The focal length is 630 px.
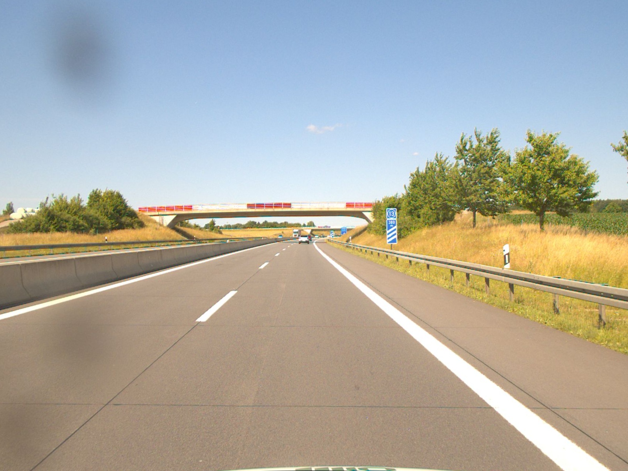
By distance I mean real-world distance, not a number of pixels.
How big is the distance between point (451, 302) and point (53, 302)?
8.91m

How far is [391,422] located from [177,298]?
1045 cm

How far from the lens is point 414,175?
68.2m

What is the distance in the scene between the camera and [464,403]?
231 inches

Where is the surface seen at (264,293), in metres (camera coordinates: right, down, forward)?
(-1.28, 1.42, 16.38)

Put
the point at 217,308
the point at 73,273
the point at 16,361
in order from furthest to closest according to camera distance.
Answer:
the point at 73,273 → the point at 217,308 → the point at 16,361

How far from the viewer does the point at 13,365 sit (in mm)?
7246

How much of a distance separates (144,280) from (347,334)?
12.6 metres

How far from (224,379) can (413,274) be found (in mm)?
18693

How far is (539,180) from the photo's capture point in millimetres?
33894

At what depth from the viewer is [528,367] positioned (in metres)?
7.43

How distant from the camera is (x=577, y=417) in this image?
211 inches

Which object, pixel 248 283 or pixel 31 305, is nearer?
pixel 31 305

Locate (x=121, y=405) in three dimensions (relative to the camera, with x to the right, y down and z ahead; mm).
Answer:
(-1718, 1446, 5657)

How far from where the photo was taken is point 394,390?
6294 mm

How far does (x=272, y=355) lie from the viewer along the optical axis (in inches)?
318

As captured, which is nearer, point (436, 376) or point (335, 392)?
point (335, 392)

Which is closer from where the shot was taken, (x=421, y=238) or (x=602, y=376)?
(x=602, y=376)

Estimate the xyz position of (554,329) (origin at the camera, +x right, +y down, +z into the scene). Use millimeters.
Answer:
(4008, 1484, 10564)

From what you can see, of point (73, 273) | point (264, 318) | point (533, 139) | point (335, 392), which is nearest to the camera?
point (335, 392)

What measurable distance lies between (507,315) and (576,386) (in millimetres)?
5885

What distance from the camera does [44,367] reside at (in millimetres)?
7220

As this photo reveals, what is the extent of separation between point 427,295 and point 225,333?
305 inches
